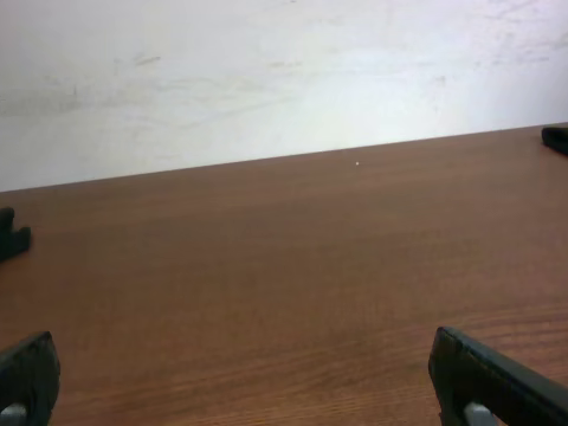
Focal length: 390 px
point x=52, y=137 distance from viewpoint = 0.546 meters.
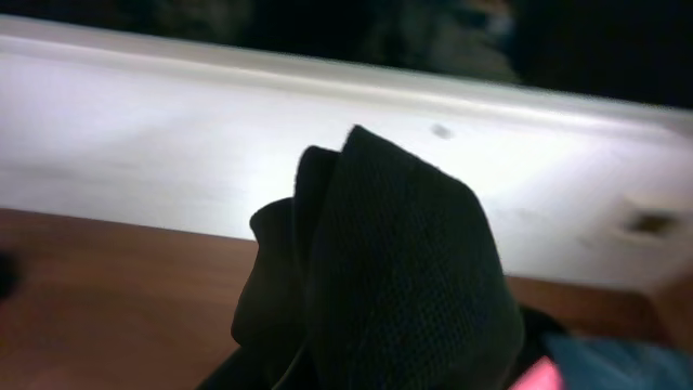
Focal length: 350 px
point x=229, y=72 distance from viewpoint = 0.485 meters.
